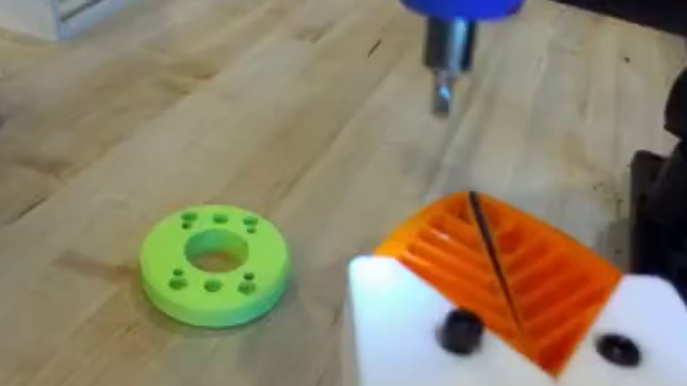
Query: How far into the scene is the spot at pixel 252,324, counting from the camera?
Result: Roughly 34.9 centimetres
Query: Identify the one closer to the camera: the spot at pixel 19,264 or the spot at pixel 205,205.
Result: The spot at pixel 19,264
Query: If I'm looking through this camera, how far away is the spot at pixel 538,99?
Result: Roughly 64.4 centimetres
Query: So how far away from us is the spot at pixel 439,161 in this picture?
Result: Roughly 51.7 centimetres
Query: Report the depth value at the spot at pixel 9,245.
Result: Roughly 36.4 centimetres
